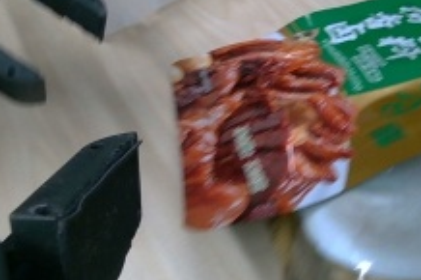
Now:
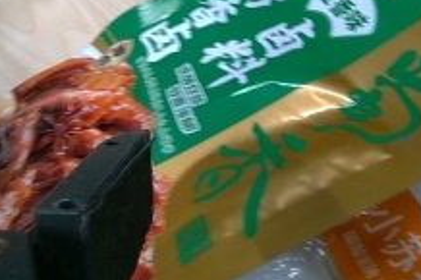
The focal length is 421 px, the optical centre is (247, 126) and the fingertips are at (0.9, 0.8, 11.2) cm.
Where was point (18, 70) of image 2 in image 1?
[214, 40]
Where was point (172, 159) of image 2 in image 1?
[360, 94]
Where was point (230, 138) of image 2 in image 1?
[405, 88]
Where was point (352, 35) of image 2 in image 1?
out of view
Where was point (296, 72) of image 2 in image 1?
out of view
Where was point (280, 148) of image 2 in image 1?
out of view
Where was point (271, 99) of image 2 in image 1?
out of view
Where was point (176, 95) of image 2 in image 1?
[361, 60]
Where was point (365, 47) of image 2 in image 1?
out of view
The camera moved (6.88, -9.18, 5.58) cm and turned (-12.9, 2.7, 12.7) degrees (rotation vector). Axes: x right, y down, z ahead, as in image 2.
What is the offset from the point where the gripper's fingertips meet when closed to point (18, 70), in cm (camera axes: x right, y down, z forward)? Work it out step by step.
Match in image 1: (214, 40)
Lens distortion: small
Without the rotation = (214, 40) rotated by (12.9, -2.7, -12.7) degrees = (160, -53)
Shift in x = 160 - 18 = 142 px
Pixels from centre = 160 - 247 = -87 px
Depth = (focal length * move right - pixels from centre * move ahead) / shift = (421 * 6.88 - (-87) * 5.58) / 142 = (2896.48 - (-485.46)) / 142 = 3381.94 / 142 = 23.8 cm
Right of the camera ~ -13.1 cm
Down from the camera ~ -3.2 cm
From the fingertips = (right, down, depth) - fingertips = (-13.1, -3.2, 23.8) - (0.9, 0.8, 11.2) = (-14.0, -4.0, 12.6) cm
Between the fingers? no
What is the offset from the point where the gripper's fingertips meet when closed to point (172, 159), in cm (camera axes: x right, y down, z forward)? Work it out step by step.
Match in image 1: (360, 94)
Lens distortion: small
Without the rotation = (360, 94) rotated by (12.9, -2.7, -12.7) degrees = (323, -26)
Shift in y = -26 - 159 = -185 px
Pixels from centre = -26 - 126 = -152 px
Depth = (focal length * move down - pixels from centre * move ahead) / shift = (421 * (-9.18) - (-152) * 5.58) / (-185) = (-3864.78 - (-848.16)) / (-185) = -3016.62 / (-185) = 16.3 cm
Right of the camera = (x - centre x) * depth / focal length = (172 - 247) * 16.3 / 421 = -2.9 cm
Down from the camera = (y - centre y) * depth / focal length = (159 - 126) * 16.3 / 421 = 1.3 cm
From the fingertips = (right, down, depth) - fingertips = (-2.9, 1.3, 16.3) - (0.9, 0.8, 11.2) = (-3.8, 0.5, 5.1) cm
Between the fingers? no
